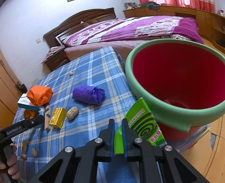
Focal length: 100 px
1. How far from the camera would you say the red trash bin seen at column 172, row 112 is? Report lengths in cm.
10.2 centimeters
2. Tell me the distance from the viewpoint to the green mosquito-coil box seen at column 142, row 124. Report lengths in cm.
10.4 centimeters
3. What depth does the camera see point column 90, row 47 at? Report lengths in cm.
100.2 centimeters
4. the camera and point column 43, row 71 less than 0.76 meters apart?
no
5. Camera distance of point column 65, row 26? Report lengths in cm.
158.7 centimeters
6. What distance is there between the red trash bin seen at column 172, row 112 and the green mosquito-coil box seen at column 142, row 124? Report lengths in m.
0.042 meters
